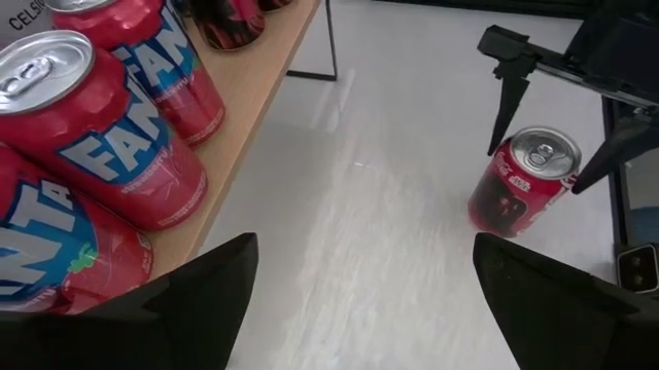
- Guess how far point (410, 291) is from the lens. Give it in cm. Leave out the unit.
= 34.6
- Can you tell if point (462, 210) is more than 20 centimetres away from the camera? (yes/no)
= Yes
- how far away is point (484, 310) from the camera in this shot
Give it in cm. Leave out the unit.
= 33.0
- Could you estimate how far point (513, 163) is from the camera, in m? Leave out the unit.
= 0.276
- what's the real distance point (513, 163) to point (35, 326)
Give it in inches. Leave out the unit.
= 12.0
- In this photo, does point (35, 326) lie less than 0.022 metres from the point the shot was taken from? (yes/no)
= No
